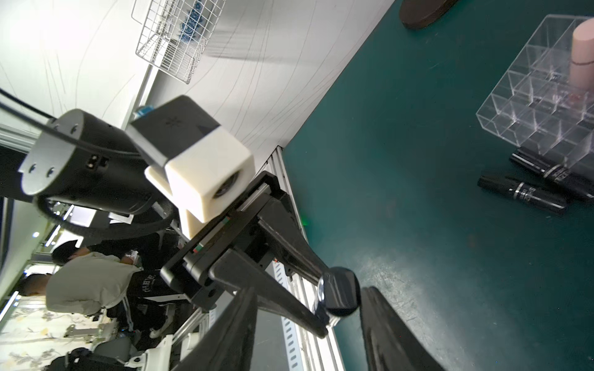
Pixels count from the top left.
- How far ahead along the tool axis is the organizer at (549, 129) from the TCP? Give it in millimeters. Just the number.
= 187
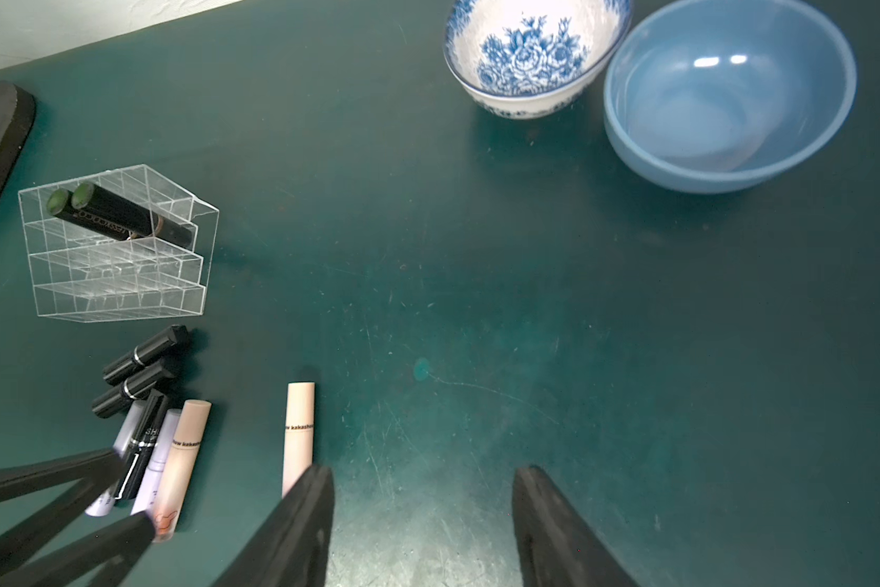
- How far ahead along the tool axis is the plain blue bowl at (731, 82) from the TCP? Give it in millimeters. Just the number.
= 204
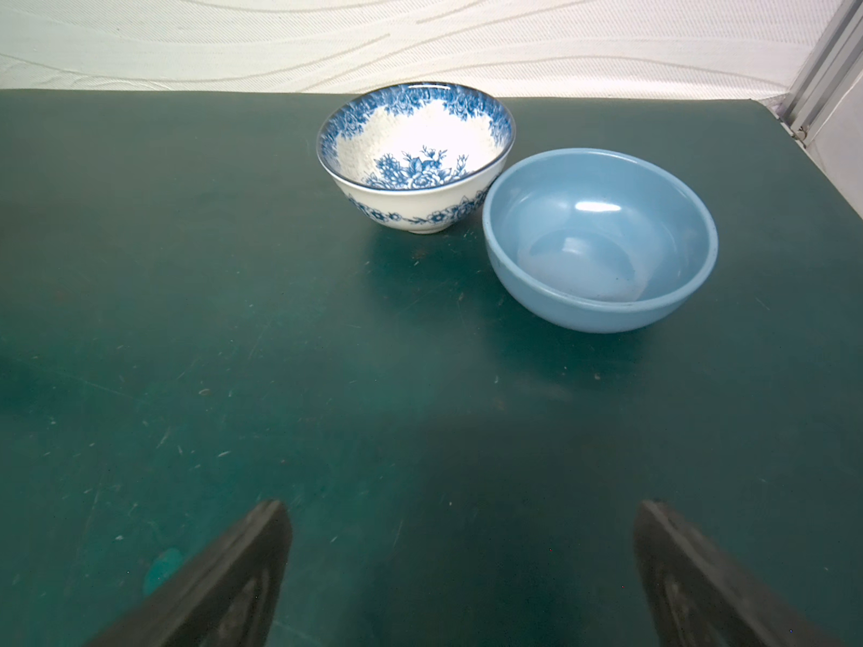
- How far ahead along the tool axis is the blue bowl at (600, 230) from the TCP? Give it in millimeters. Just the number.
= 178
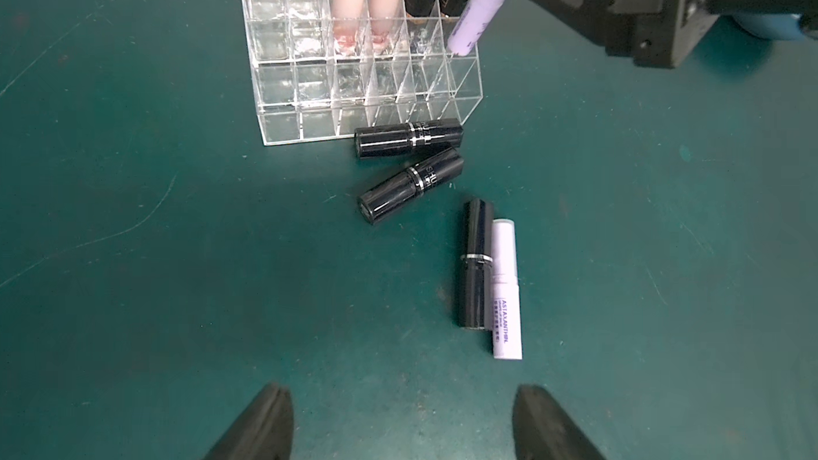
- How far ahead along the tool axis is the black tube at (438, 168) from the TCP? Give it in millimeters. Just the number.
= 173
